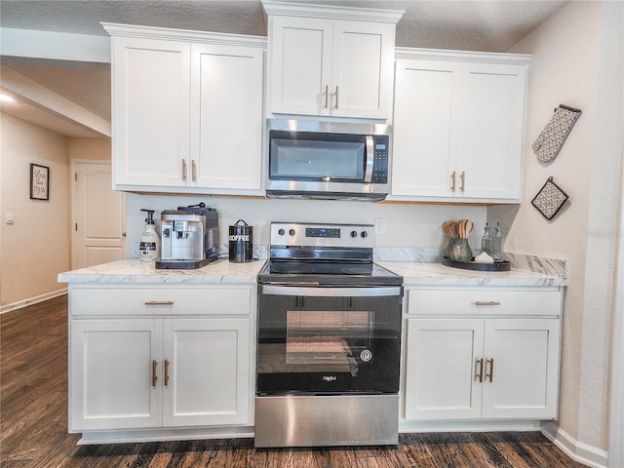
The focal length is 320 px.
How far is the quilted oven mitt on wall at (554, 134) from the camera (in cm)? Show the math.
Edge pixels: (571, 107), (539, 163)
Actual span ≈ 36.1 cm
Span in the image = √((571 - 539)² + (163 - 107)²) = 64 px
Distance = focal length × actual span / span in the image = 320 × 36.1 / 64 = 180.5 cm
